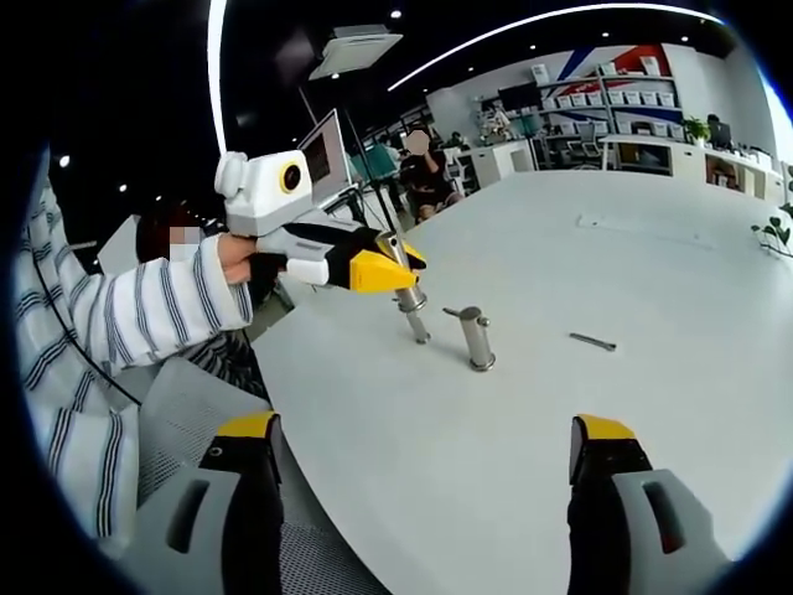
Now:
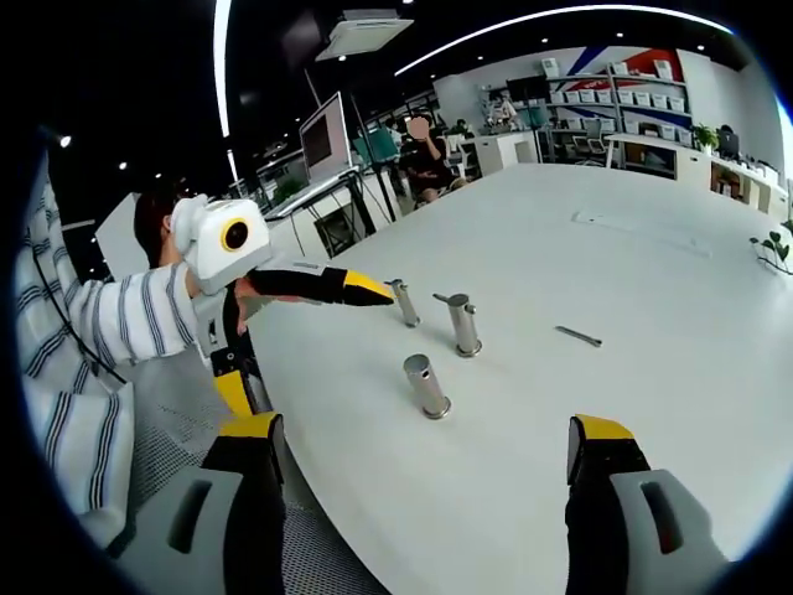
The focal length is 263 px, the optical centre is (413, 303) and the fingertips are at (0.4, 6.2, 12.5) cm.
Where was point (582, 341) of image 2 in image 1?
[595, 347]
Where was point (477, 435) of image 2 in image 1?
[492, 446]
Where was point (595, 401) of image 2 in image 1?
[610, 405]
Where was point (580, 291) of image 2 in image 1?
[589, 296]
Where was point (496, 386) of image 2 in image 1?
[510, 396]
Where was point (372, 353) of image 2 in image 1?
[383, 367]
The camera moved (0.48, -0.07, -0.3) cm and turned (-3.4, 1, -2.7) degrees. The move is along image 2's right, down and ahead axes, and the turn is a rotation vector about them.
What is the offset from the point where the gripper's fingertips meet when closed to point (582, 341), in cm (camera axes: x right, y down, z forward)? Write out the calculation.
Match in image 1: (595, 347)
Lens distortion: too large to triangulate
Estimated depth: about 22.0 cm
Right of the camera: about 16.6 cm
Down from the camera: about 3.8 cm
Offset = (right, down, depth) - fingertips = (16.6, 3.8, 22.0) - (0.4, 6.2, 12.5) = (16.2, -2.4, 9.5) cm
Between the fingers? no
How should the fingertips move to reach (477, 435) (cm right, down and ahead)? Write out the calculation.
Match in image 1: (492, 446)
Lens distortion: too large to triangulate
Estimated depth: about 18.6 cm
Right of the camera: about 5.1 cm
Down from the camera: about 10.5 cm
Offset = (right, down, depth) - fingertips = (5.1, 10.5, 18.6) - (0.4, 6.2, 12.5) = (4.7, 4.3, 6.1) cm
Between the fingers? no
